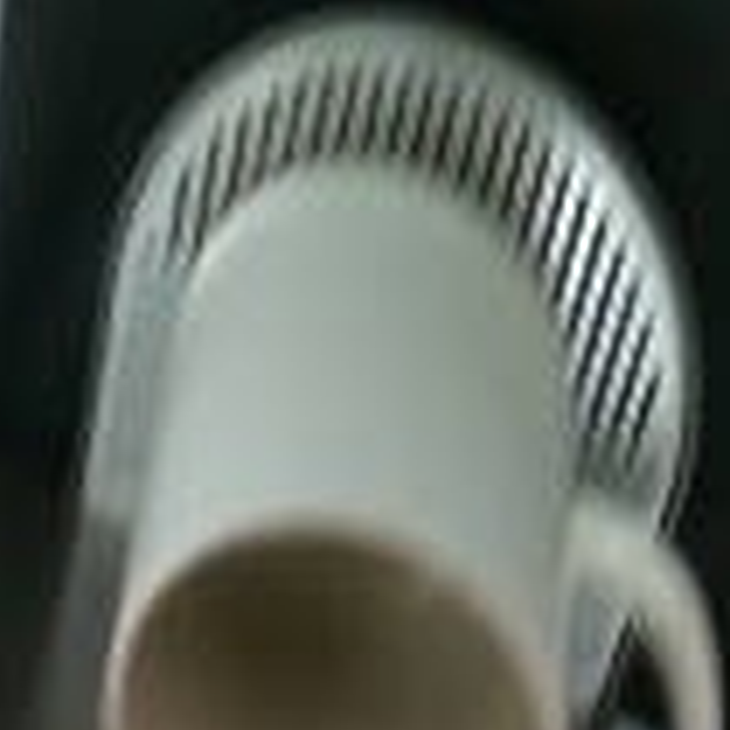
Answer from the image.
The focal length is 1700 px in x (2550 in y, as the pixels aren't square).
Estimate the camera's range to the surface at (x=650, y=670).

474 millimetres

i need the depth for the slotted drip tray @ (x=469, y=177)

398 millimetres

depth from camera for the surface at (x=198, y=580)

409 millimetres

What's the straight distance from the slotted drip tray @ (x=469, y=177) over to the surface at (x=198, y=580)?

91 millimetres

